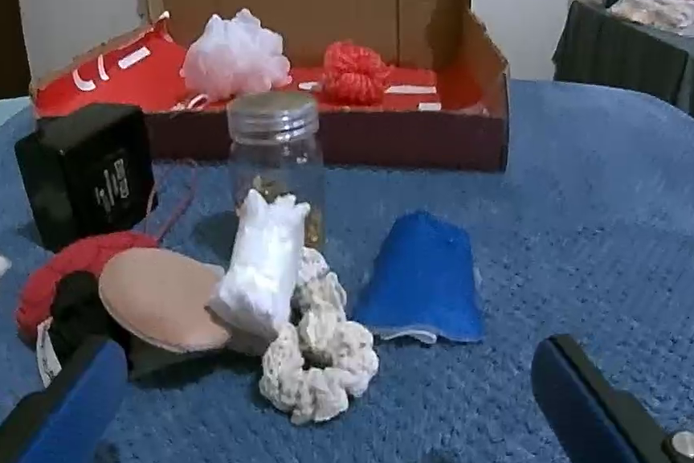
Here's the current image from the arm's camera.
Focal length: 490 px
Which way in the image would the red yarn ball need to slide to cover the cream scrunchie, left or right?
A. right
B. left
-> A
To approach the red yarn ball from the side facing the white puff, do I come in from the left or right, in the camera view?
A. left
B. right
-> B
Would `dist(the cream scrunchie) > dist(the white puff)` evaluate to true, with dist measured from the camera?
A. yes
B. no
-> B
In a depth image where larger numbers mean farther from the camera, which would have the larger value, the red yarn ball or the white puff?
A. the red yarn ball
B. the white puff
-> B
